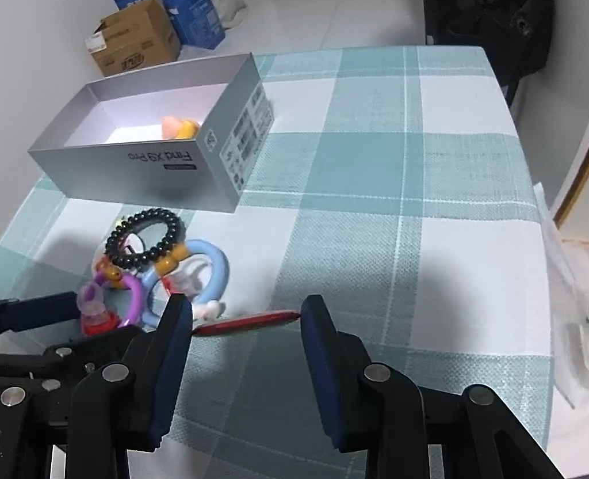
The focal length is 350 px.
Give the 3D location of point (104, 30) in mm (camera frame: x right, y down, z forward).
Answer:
(-593, -668, 871)

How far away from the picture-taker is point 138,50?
94.9 cm

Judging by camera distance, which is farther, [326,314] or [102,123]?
[102,123]

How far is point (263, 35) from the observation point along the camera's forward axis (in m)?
1.285

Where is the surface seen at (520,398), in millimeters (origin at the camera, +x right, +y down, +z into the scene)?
(104, 72, 125)

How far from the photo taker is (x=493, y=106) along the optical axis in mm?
223

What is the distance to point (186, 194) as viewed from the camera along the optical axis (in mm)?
220

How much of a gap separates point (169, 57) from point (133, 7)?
0.811 feet

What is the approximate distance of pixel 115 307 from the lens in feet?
0.657

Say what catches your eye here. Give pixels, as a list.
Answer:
- round red-rimmed pin badge (247, 322)

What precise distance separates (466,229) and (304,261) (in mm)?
92

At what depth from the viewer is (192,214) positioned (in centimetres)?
23.2

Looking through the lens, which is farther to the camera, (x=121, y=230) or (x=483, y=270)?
(x=121, y=230)

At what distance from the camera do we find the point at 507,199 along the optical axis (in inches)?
7.14

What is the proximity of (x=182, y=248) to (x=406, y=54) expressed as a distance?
25.9 centimetres

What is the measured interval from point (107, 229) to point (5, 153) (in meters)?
0.909

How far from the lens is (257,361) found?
0.546 feet

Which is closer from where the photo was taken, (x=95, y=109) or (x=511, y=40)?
(x=95, y=109)
